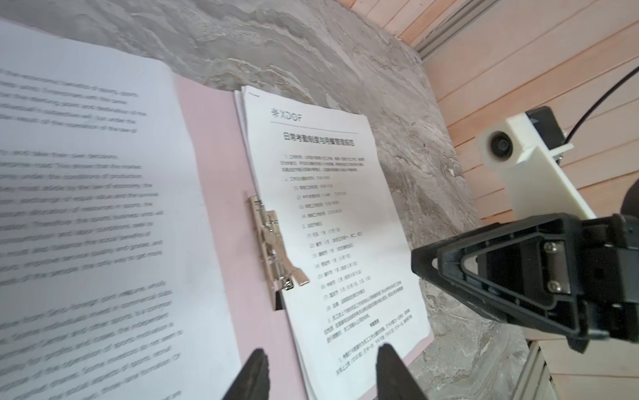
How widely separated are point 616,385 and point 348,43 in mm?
804

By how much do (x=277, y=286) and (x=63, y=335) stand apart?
0.445 feet

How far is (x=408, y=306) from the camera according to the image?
14.15 inches

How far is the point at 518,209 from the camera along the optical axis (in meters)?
0.220

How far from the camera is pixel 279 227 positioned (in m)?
0.265

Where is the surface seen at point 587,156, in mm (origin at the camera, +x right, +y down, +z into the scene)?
(545, -83, 568)

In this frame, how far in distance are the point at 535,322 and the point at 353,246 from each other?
0.607 feet

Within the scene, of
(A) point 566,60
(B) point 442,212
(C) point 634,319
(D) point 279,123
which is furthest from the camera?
(A) point 566,60

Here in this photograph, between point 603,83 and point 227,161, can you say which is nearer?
point 227,161

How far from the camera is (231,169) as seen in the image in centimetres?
25.3

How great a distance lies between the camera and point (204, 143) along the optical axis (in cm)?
24.3

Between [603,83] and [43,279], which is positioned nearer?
[43,279]

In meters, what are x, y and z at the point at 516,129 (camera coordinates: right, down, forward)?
(0.138, -0.046, 0.196)

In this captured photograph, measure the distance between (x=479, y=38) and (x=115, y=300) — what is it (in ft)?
2.758

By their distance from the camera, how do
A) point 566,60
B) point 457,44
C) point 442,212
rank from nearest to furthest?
point 442,212 → point 566,60 → point 457,44

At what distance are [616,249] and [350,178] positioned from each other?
0.815 feet

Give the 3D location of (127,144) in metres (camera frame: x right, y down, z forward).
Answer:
(-0.138, -0.037, 0.205)

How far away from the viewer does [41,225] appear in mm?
162

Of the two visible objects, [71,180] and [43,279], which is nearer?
[43,279]

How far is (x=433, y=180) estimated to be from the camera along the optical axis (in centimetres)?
54.0

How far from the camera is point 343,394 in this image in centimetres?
25.4

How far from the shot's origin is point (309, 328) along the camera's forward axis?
0.251 meters

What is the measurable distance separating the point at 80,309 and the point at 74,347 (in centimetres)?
1.8
